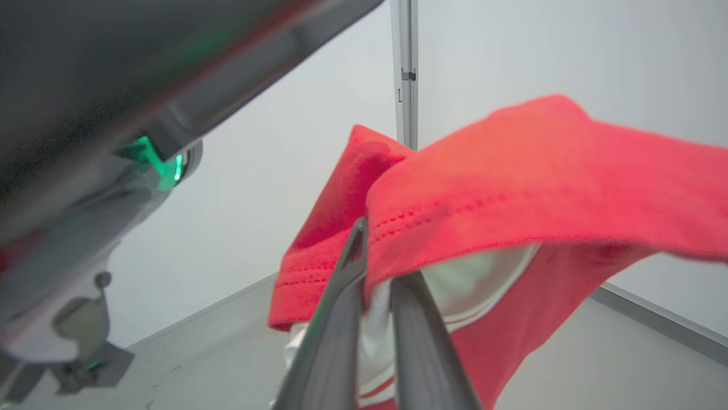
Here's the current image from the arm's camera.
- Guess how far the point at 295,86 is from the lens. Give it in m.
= 0.657
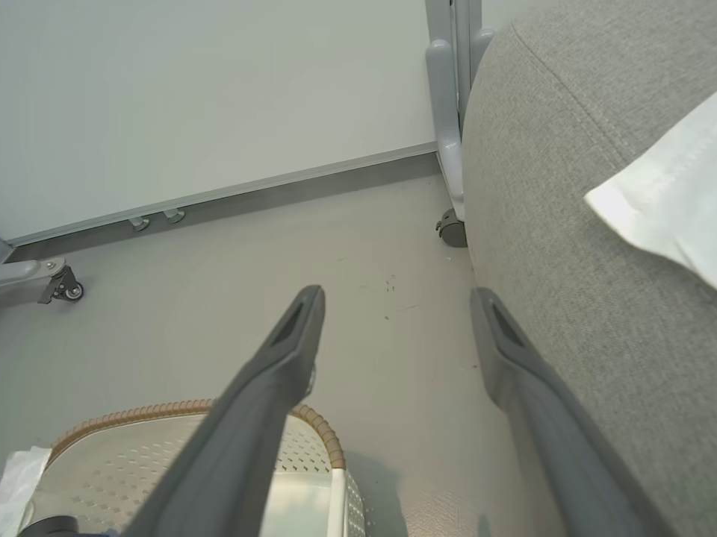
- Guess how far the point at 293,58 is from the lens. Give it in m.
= 0.585
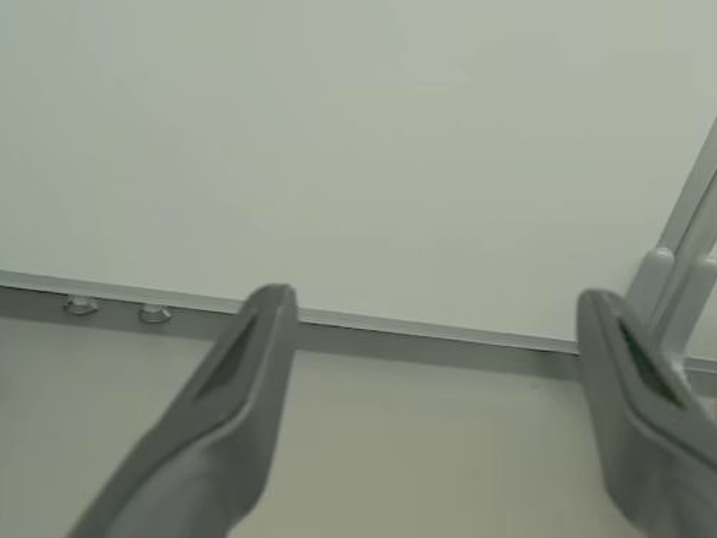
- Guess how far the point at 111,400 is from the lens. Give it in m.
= 0.825
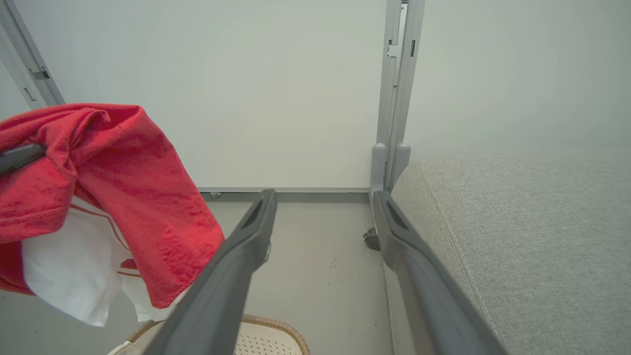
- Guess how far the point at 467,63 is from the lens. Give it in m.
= 0.580
